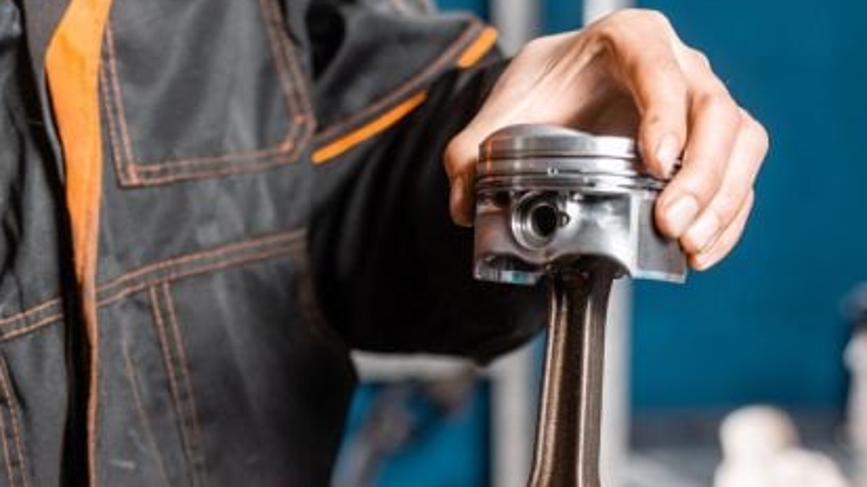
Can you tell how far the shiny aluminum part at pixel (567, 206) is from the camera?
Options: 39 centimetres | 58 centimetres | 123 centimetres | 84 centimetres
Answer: 84 centimetres
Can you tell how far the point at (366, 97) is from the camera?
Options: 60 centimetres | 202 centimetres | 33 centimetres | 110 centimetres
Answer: 110 centimetres
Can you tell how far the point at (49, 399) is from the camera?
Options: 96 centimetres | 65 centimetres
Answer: 96 centimetres
